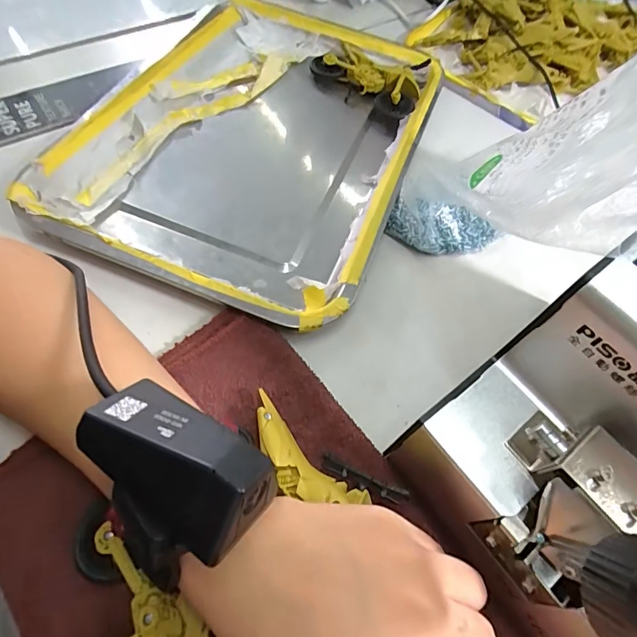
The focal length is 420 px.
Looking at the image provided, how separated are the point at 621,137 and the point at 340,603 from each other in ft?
0.86

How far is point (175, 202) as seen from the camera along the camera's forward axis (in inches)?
13.02

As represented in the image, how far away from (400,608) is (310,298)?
191mm

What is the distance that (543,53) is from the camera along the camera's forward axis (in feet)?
1.44

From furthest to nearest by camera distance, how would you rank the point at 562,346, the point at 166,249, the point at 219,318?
the point at 166,249
the point at 219,318
the point at 562,346

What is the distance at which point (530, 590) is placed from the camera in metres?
0.18

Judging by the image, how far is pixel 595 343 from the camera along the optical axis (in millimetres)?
160

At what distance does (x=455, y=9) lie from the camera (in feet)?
1.61

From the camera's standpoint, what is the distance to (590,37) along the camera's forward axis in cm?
44.5

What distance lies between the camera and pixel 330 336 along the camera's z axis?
0.29 metres

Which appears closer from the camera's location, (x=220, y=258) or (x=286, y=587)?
(x=286, y=587)

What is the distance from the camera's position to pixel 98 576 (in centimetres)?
21.0

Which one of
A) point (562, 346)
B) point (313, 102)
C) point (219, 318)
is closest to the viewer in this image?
point (562, 346)

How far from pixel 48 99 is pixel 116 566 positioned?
0.38m

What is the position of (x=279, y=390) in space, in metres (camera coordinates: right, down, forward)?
(-0.025, 0.044, 0.267)

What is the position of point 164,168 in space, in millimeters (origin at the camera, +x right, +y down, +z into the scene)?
(-129, -125, 346)

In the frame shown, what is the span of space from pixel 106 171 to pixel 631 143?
355mm

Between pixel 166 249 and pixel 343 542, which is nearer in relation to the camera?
pixel 343 542

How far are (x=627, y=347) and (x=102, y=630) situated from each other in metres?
0.25

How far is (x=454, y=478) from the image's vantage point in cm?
23.0

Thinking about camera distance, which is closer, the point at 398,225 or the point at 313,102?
the point at 398,225

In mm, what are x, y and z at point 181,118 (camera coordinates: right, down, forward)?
(-122, -178, 366)

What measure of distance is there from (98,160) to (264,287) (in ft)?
0.57
